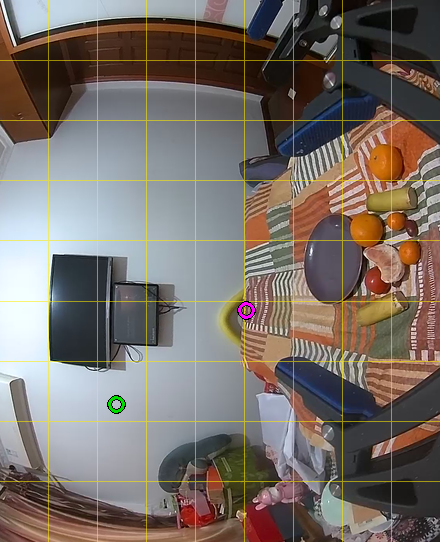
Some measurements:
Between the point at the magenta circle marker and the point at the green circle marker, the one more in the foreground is the point at the magenta circle marker.
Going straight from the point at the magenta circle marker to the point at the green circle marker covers 46.8 in.
